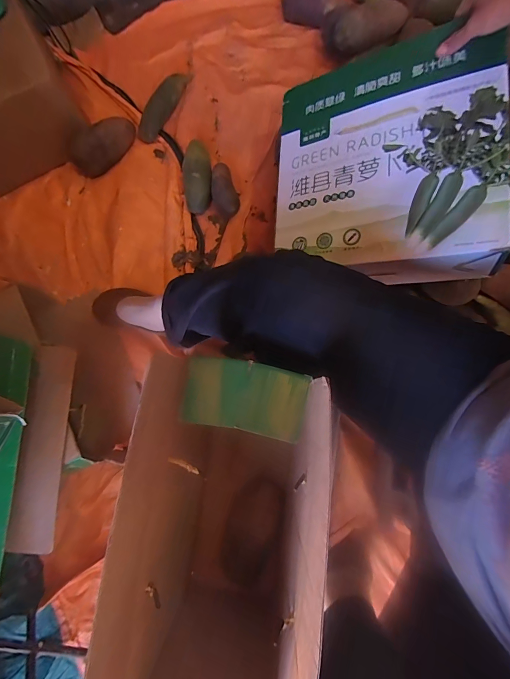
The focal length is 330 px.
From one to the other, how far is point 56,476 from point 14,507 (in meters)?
0.07

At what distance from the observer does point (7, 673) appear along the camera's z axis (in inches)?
24.72

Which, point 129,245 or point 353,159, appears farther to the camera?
point 129,245

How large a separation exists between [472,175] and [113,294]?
0.69m

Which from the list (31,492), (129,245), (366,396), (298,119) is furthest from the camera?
(129,245)

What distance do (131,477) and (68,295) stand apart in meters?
0.64

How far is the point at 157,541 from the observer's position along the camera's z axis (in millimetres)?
357

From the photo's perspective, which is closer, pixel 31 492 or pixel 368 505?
pixel 31 492

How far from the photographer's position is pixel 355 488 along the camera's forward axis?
2.118 ft

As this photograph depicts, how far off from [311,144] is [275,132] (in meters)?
0.27

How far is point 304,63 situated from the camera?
83.8 centimetres

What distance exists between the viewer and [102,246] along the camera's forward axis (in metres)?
0.79

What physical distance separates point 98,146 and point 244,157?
1.095 ft

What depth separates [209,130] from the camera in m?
0.80

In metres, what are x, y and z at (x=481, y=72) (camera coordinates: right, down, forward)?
(0.325, -0.384, 0.473)

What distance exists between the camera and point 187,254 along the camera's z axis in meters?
0.73

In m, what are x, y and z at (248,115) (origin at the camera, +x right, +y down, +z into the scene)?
(-0.016, -0.552, 0.808)

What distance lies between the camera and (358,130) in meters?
0.55

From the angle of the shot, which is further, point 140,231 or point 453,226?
point 140,231

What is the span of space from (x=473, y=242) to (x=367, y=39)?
60.7cm

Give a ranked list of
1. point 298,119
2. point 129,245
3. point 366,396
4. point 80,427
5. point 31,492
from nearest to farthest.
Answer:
point 366,396
point 31,492
point 298,119
point 80,427
point 129,245

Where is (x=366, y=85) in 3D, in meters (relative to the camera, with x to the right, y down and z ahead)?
(0.186, -0.424, 0.549)

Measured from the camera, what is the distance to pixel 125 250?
2.466ft
